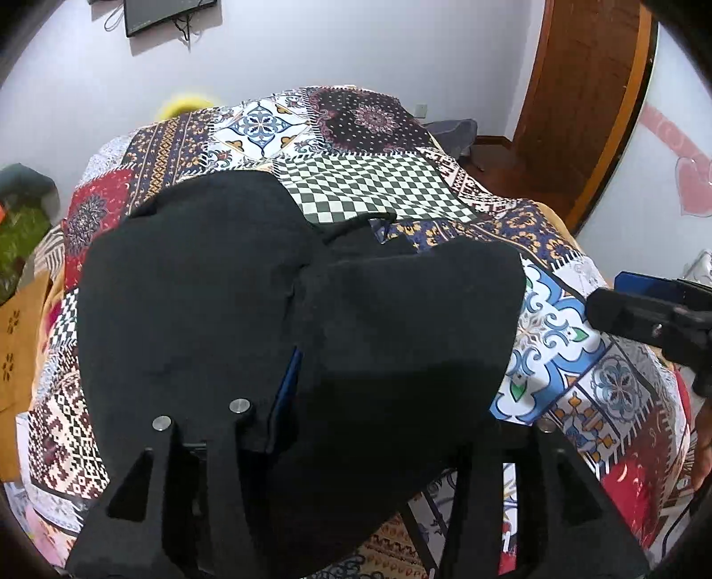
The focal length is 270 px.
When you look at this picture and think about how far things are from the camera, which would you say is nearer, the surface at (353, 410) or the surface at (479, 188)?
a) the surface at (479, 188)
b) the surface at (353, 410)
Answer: b
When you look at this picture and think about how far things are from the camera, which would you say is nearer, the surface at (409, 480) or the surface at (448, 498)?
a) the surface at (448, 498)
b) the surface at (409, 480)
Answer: b
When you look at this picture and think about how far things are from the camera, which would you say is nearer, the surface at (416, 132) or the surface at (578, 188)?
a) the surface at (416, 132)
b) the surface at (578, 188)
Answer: a
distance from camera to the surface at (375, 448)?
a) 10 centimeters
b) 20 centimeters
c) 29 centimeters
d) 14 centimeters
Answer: a
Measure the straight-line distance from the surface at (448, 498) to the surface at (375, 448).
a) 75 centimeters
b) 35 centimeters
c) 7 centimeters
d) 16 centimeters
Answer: c
